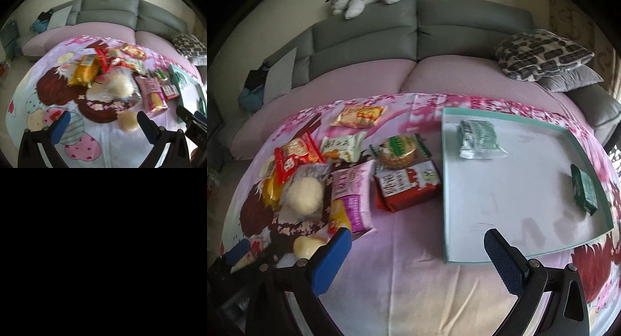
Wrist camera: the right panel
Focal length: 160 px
Estimate, in the real 3D scene, the distance from point (292,155) to the pink bag at (352,194).
[A] 22 mm
[B] 39 mm
[C] 119 mm
[D] 68 mm
[C] 119 mm

Check: the pink bag at (352,194) nearer than 65 mm to camera?
[A] No
[B] Yes
[A] No

What distance is the round cake at (398,150) from the camera at?
[A] 367 mm
[B] 638 mm
[C] 211 mm
[C] 211 mm

Determine the distance from the cloth-covered desk at (414,258) to the red box at (407,186).
[A] 40 mm
[B] 77 mm
[B] 77 mm

